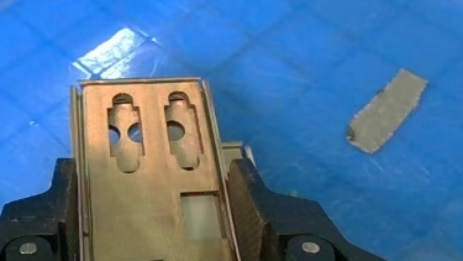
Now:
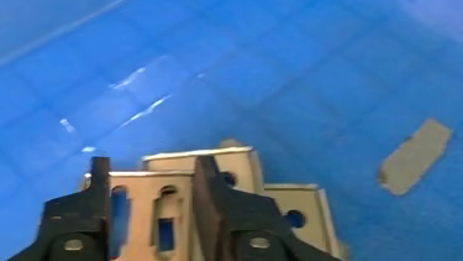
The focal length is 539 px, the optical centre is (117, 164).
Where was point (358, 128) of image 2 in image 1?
[325, 84]
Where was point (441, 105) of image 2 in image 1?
[414, 55]
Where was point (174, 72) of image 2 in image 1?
[126, 38]
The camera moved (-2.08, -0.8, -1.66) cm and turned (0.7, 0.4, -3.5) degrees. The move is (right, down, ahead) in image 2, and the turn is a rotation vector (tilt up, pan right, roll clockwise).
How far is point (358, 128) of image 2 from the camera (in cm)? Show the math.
In image 1: (325, 84)
Lens distortion: small
Corrected for the turn = (325, 84) rotated by (-0.7, -0.4, 3.5) degrees = (325, 104)
Parallax in x = 325 - 358 = -33 px
Pixels from centre = 325 - 117 = 208 px
Depth = (focal length * move right - pixels from centre * move ahead) / parallax = (539 * (-2.08) - 208 * (-1.66)) / (-33) = (-1121.12 - (-345.28)) / (-33) = -775.84 / (-33) = 23.5 cm
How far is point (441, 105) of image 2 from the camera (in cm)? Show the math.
In image 1: (414, 55)
Lens distortion: small
Corrected for the turn = (414, 55) rotated by (-0.7, -0.4, 3.5) degrees = (414, 80)
Parallax in x = 414 - 441 = -27 px
Pixels from centre = 414 - 117 = 297 px
Depth = (focal length * move right - pixels from centre * move ahead) / parallax = (539 * (-2.08) - 297 * (-1.66)) / (-27) = (-1121.12 - (-493.02)) / (-27) = -628.1 / (-27) = 23.3 cm
